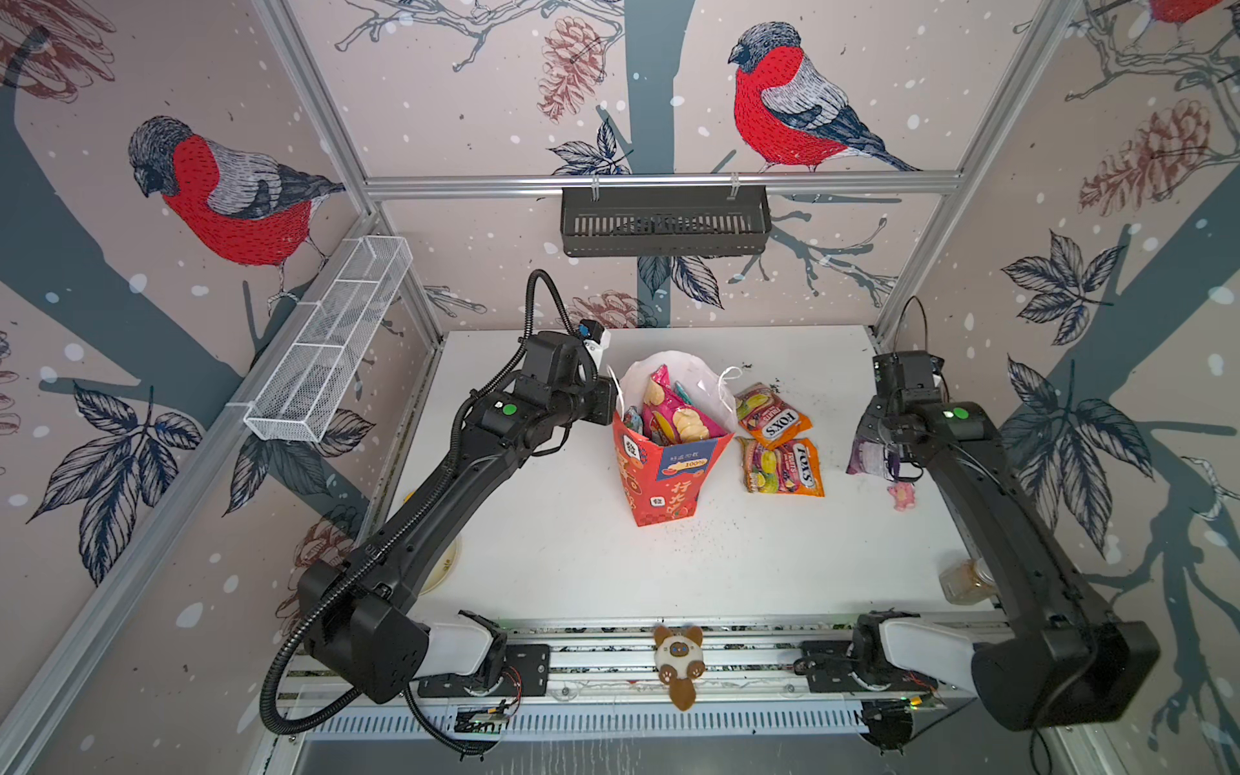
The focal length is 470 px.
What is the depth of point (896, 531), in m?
0.898
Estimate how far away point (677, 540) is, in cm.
88.7
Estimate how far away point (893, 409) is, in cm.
60.3
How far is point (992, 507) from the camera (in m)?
0.457
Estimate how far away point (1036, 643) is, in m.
0.390
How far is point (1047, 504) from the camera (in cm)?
76.2
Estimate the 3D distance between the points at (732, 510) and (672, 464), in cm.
26.2
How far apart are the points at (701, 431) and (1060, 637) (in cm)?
48.4
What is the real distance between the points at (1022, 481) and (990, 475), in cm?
47.3
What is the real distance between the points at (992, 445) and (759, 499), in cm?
48.8
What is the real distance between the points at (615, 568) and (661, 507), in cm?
14.7
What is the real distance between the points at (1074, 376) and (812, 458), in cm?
43.5
